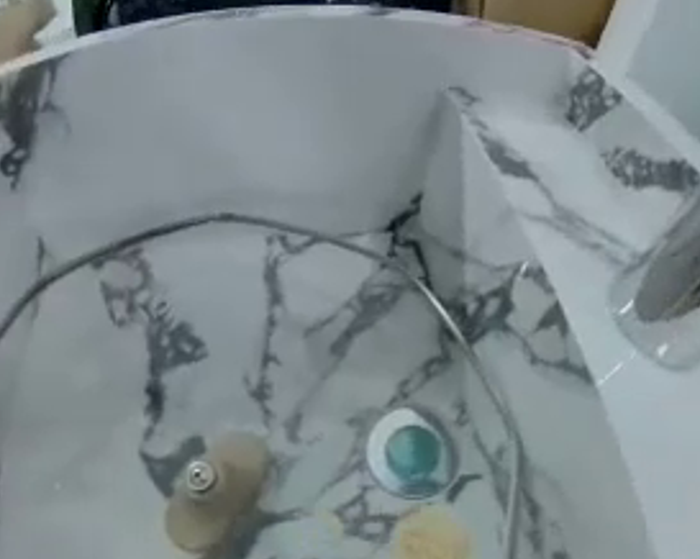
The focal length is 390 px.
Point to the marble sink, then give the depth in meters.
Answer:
(634,360), 0.116 meters

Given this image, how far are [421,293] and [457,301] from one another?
0.058 meters

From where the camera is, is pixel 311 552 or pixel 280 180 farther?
pixel 280 180

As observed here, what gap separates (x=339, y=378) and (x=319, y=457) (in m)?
0.056

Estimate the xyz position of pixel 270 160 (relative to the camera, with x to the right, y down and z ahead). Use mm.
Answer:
(-58, -86, 293)

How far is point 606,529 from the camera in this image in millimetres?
93

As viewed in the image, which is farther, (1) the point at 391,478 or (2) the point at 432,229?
(2) the point at 432,229

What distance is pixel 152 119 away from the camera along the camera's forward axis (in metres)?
0.257

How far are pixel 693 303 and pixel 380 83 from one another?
226 mm

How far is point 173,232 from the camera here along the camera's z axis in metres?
0.327

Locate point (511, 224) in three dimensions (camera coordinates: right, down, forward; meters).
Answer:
(0.073, -0.028, 0.173)

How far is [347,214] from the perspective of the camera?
0.338m

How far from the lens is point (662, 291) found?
0.111 m

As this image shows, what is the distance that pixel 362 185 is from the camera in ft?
1.043

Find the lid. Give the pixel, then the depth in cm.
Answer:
[111,344], 26.9 cm

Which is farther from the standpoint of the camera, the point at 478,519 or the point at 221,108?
the point at 221,108

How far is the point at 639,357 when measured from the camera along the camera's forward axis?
0.117 meters

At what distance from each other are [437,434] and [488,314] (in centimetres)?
8.7

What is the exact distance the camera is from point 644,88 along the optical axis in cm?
48.4
